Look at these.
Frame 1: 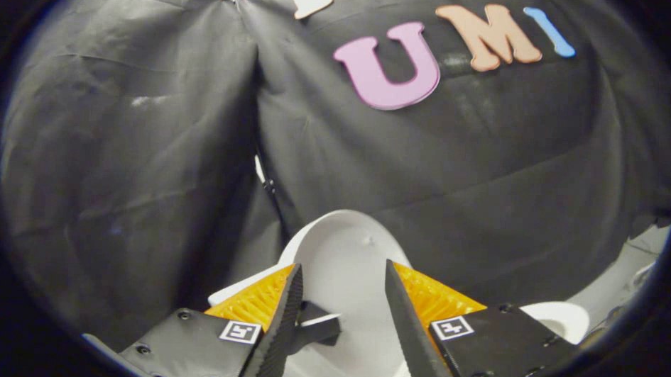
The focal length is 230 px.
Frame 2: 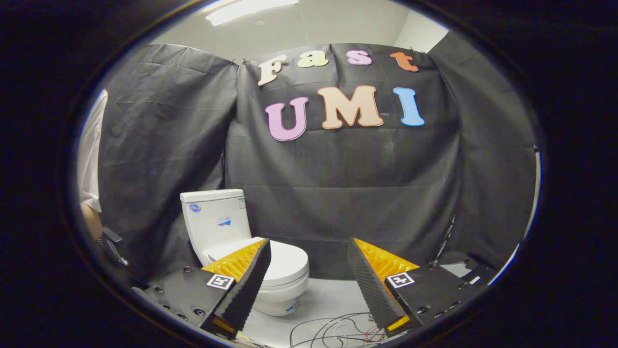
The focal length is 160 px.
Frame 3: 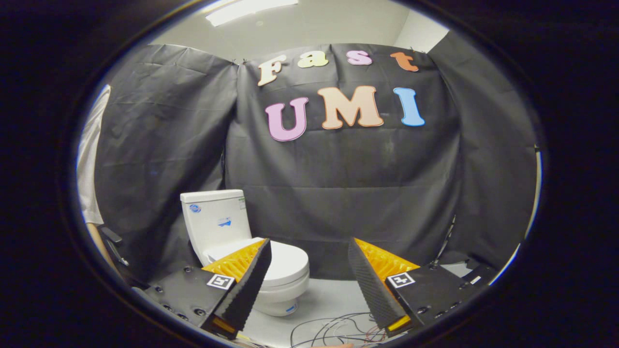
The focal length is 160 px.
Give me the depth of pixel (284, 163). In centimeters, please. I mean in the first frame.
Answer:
The estimated depth of pixel (284, 163) from the camera is 71.3 cm.
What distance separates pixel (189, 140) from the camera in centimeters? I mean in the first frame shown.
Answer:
The distance from the camera to pixel (189, 140) is 47.6 cm.
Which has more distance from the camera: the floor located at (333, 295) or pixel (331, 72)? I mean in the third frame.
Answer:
Between pixel (331, 72) and the floor located at (333, 295), the more distant from the lens is pixel (331, 72).
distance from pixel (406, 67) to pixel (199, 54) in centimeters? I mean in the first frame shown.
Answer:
The straight-line distance between pixel (406, 67) and pixel (199, 54) is 67.5 cm.
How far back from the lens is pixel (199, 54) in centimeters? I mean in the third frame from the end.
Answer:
Pixel (199, 54) has a depth from the camera of 53.7 cm.
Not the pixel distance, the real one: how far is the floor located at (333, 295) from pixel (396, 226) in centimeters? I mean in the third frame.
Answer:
As the crow flies, the floor located at (333, 295) to pixel (396, 226) is 58.8 cm.
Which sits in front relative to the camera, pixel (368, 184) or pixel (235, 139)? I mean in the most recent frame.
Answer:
Between pixel (235, 139) and pixel (368, 184), the nearer to the camera turns out to be pixel (368, 184).
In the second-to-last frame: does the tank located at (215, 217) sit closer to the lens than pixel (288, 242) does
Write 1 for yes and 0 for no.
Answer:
1
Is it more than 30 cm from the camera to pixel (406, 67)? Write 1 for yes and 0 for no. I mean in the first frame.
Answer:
1
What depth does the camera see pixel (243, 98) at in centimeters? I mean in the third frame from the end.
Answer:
Along the camera's viewing axis, pixel (243, 98) is 64.0 cm out.
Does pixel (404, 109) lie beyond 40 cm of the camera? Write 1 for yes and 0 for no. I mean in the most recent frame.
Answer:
1
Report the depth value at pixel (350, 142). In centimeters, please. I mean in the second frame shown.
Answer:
Measured from the camera, pixel (350, 142) is 82.6 cm away.
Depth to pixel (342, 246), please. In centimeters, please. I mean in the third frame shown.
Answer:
The distance between the camera and pixel (342, 246) comes out to 87.4 cm.
